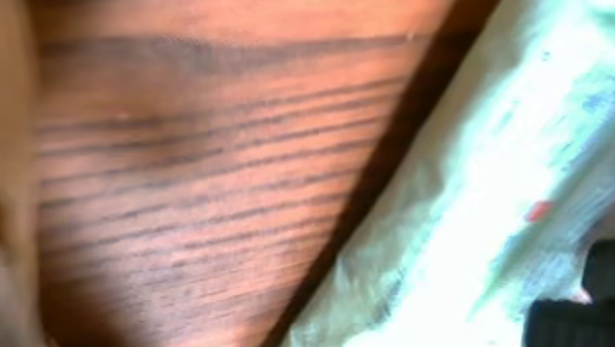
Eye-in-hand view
the depth at the surface at (525, 186)?
A: 0.218m
B: 0.114m
B
What distance separates the surface at (427, 238) from the camera?
A: 0.114m
B: 0.025m
C: 0.053m
D: 0.011m
A
What's the straight distance from the surface at (181, 13) over to the surface at (366, 108)?
A: 0.115m
B: 0.186m
C: 0.071m
D: 0.044m
D
Work out how far the surface at (366, 108) is from the camera's viewpoint.
A: 0.169m
B: 0.120m
C: 0.060m
D: 0.085m
B
dist the surface at (153, 188) to the surface at (430, 297)?
A: 0.043m
B: 0.063m
B
